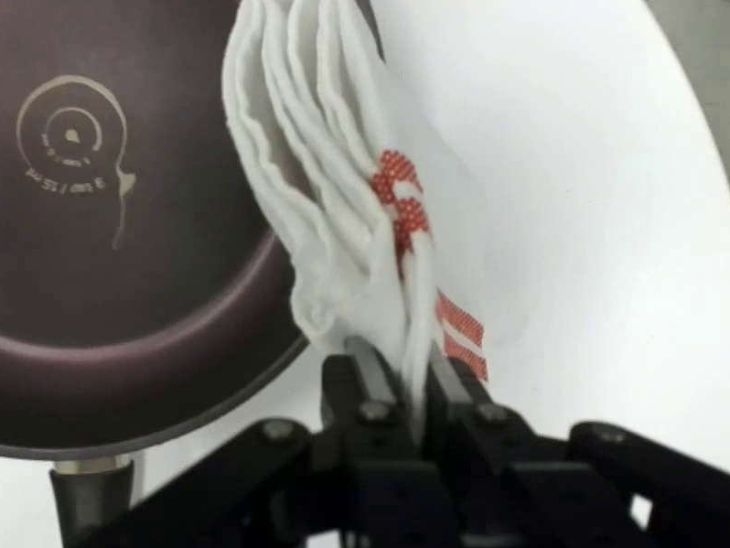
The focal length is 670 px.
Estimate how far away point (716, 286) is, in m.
0.398
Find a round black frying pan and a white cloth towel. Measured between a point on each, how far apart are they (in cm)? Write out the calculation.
Round black frying pan: at (4, 253), depth ≈ 36.4 cm
White cloth towel: at (361, 185), depth ≈ 16.2 cm
Offset in the image plane ≈ 16.5 cm
Depth offset = 36.4 - 16.2 = 20.2 cm
Total distance = sqrt(offset in the image plane^2 + depth offset^2) = sqrt(16.5^2 + 20.2^2) = 26.1 cm
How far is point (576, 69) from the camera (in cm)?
36.9
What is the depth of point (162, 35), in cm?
34.9
